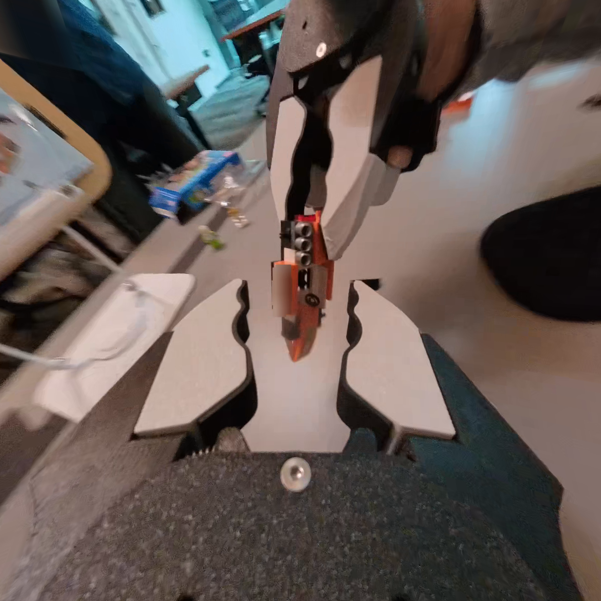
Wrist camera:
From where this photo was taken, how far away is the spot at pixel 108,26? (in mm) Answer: About 3627 mm
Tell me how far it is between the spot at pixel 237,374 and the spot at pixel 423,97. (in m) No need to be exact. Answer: About 0.19 m
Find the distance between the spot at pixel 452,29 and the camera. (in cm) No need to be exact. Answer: About 14 cm
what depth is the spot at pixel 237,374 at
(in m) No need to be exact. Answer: About 0.07 m
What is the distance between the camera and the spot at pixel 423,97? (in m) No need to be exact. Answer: About 0.15 m
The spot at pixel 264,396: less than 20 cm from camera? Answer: No
